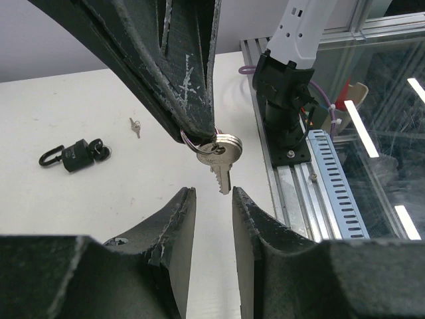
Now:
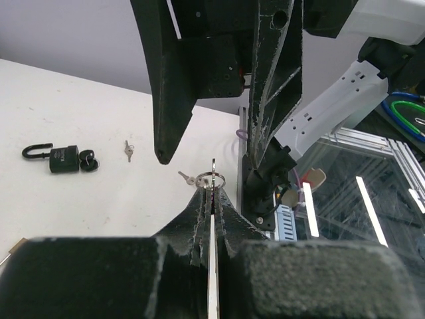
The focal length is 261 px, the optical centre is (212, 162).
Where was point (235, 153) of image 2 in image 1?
[246, 92]
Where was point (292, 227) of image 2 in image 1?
[331, 150]
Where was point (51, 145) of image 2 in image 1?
[62, 146]
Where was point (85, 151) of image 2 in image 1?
[93, 142]
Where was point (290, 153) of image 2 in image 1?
[297, 66]
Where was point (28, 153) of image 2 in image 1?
[44, 161]
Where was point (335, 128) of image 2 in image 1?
[359, 23]
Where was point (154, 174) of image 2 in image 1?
[165, 143]
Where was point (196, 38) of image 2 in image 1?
out of view
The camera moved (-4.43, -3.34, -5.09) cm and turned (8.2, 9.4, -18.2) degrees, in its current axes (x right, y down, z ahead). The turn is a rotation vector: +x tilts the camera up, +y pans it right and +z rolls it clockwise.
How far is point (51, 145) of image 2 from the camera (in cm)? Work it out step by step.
In image 1: (62, 146)
Lens distortion: small
Without the rotation = (62, 146) rotated by (-8.2, -9.4, 18.2) degrees = (10, 125)
Disparity in x = 10 - 51 = -41 px
Pixels from centre = 10 - 212 = -202 px
Depth = (focal length × move right - pixels from centre × move ahead) / disparity = (261 × (-4.43) - (-202) × (-5.09)) / (-41) = (-1156.23 - 1028.18) / (-41) = -2184.41 / (-41) = 53.3 cm
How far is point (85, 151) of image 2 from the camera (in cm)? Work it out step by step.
In image 1: (93, 142)
Lens distortion: small
Without the rotation = (93, 142) rotated by (-8.2, -9.4, 18.2) degrees = (47, 132)
Disparity in x = 47 - 85 = -38 px
Pixels from centre = 47 - 212 = -165 px
Depth = (focal length × move right - pixels from centre × move ahead) / disparity = (261 × (-4.43) - (-165) × (-5.09)) / (-38) = (-1156.23 - 839.85) / (-38) = -1996.08 / (-38) = 52.5 cm
